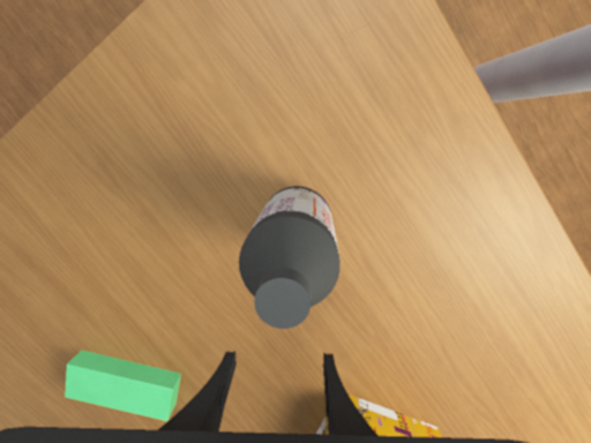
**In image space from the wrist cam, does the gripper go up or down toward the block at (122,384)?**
Down

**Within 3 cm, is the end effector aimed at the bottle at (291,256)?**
Yes

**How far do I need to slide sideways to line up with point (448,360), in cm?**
16.9 cm right

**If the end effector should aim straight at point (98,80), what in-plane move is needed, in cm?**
18.3 cm left; 12.2 cm up

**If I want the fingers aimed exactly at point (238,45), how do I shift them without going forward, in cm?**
5.1 cm left; 14.9 cm up

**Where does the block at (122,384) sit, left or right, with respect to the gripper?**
Left

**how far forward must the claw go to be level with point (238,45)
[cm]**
About 21.9 cm

